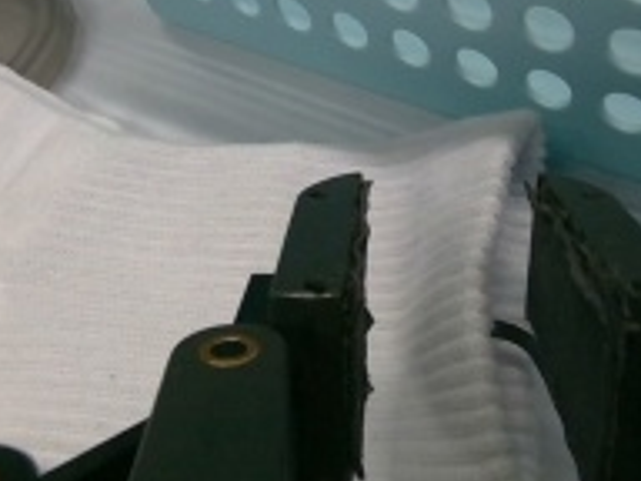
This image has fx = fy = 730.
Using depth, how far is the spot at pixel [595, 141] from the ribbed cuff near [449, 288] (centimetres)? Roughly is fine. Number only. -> 5
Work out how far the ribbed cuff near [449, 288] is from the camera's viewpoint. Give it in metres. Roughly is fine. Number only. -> 0.11
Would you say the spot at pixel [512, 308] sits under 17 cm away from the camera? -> Yes.
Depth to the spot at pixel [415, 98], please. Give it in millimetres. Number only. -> 159
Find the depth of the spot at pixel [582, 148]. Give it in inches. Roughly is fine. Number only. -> 5
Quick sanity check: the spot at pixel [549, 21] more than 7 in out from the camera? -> No.
